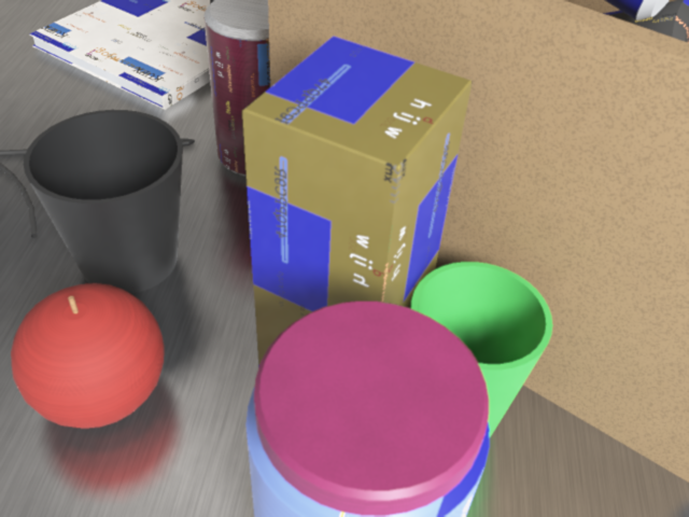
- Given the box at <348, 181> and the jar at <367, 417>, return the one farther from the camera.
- the box
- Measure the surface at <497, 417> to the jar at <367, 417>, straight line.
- 15.0 cm
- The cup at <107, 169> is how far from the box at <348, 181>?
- 25.0 cm
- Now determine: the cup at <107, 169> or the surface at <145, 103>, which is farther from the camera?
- the surface at <145, 103>
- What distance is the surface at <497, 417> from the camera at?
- 36.7 cm
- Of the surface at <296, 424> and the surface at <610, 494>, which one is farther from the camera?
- the surface at <610, 494>
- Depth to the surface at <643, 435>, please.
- 38.9 cm
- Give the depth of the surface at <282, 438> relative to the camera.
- 23.1 cm
